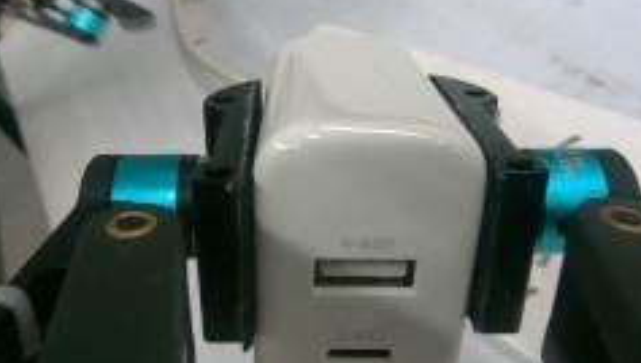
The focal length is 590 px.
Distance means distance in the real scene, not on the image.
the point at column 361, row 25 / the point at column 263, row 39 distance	65 mm
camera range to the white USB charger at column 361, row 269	87 mm
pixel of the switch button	Not in view
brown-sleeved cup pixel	Can't see any brown-sleeved cup
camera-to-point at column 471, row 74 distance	235 mm
